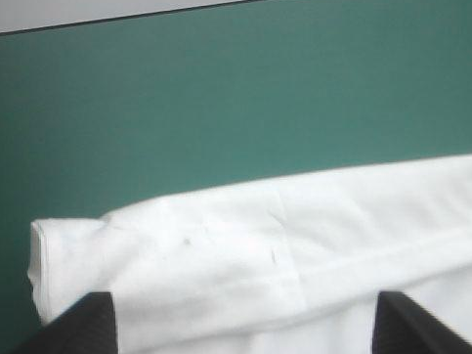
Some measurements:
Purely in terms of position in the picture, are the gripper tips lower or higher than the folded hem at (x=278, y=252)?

lower

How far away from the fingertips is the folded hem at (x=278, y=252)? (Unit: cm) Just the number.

14.5

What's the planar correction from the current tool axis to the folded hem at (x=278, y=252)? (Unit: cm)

right 1.8, down 5.0

